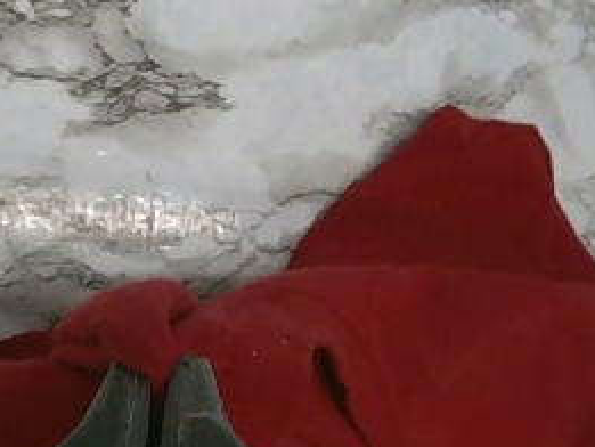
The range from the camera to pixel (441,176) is 16 in.
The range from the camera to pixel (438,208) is 16 in.
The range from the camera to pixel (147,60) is 14 in.
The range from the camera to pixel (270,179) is 15 in.
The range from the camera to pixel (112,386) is 5 in.
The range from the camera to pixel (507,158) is 17 in.
